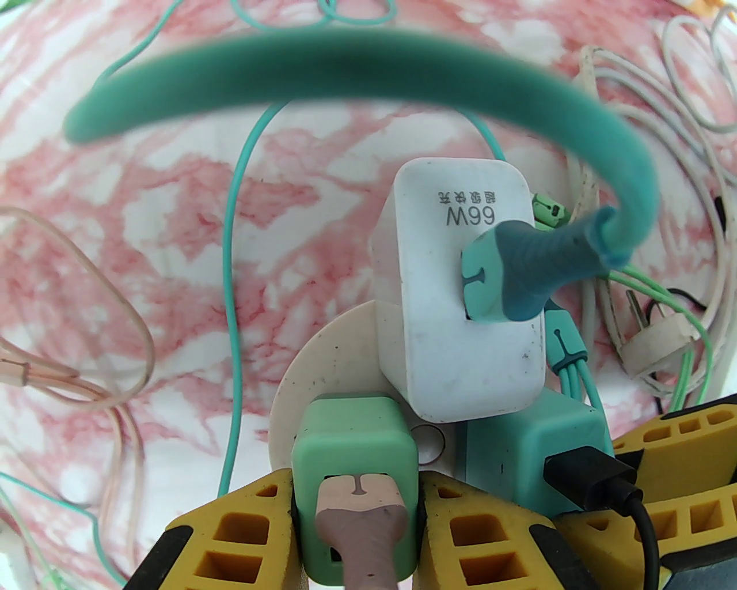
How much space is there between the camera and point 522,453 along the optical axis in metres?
0.07

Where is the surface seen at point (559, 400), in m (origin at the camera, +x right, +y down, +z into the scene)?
(0.049, 0.025, 0.082)

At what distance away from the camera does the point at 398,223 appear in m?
0.07

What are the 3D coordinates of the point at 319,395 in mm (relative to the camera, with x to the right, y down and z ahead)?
(-10, 27, 102)

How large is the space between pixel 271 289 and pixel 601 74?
0.701 feet

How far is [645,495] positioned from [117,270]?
21.7cm

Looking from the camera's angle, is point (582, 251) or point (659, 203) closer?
point (582, 251)

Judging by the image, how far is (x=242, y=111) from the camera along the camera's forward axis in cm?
15.3

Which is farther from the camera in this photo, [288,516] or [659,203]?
[659,203]

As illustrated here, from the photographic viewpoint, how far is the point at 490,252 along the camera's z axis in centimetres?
6.1

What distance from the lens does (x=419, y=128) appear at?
0.15m

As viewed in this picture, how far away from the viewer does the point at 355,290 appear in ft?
0.49

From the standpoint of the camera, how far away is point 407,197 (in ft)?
0.23

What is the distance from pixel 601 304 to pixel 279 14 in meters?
0.21

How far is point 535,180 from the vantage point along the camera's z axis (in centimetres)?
15.4

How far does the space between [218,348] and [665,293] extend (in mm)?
194

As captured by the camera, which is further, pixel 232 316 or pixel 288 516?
pixel 232 316

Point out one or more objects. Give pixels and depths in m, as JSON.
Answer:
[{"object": "round beige socket", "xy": [323, 374], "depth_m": 0.103}, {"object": "light green plug", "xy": [354, 420], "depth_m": 0.080}]
